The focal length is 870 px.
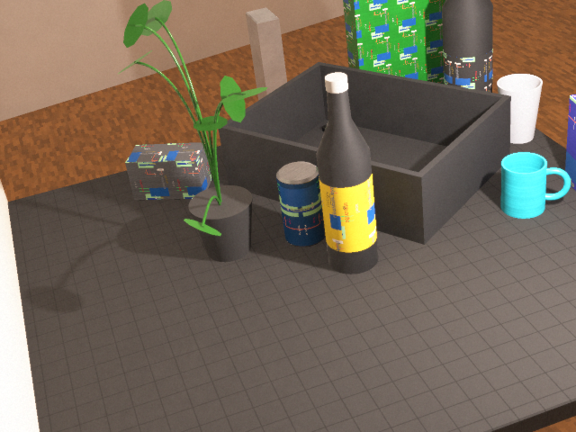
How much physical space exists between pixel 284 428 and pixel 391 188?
0.435 m

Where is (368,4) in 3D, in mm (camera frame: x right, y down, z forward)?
(146, -383, 1578)

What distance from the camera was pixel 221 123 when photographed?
124.4cm

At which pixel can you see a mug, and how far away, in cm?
(527,187), 133.3 cm

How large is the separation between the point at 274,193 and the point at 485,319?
0.466 metres

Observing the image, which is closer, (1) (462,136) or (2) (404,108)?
(1) (462,136)

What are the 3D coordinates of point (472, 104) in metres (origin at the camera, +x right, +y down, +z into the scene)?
(0.320, -0.193, 1.505)

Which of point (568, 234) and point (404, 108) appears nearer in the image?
point (568, 234)

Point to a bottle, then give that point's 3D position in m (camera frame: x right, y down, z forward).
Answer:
(346, 185), at (0.081, -0.042, 1.212)

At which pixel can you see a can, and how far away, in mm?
[301, 203], 1322 mm

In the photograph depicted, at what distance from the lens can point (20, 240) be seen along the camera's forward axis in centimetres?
148.8

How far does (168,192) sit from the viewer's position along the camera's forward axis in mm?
1538

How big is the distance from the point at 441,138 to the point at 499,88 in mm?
134

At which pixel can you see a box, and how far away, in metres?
(168,171), 1.514 metres

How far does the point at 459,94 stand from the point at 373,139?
200mm

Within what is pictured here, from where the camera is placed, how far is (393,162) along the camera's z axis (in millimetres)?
1557

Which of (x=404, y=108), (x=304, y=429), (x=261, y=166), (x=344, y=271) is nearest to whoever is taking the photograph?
(x=304, y=429)

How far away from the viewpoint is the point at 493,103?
1.477m

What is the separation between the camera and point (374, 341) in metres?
1.161

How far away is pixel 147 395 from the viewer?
1125 mm

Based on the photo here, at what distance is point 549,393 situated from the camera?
1.044 m
